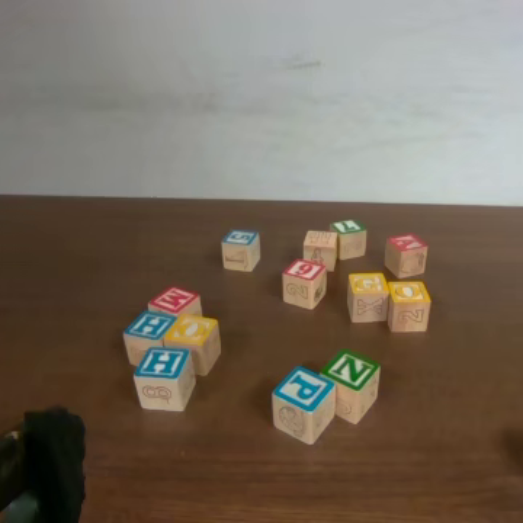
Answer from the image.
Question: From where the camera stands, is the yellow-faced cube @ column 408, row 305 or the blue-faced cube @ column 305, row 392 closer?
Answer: The blue-faced cube is nearer the lens.

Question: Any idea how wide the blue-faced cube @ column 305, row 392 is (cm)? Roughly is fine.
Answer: roughly 4 cm

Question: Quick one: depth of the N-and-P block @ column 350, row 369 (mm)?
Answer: It's about 308 mm away.

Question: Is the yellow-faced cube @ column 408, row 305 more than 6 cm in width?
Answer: nope

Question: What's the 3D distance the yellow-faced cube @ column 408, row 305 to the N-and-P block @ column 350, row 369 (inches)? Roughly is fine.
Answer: My estimate is 4 in.

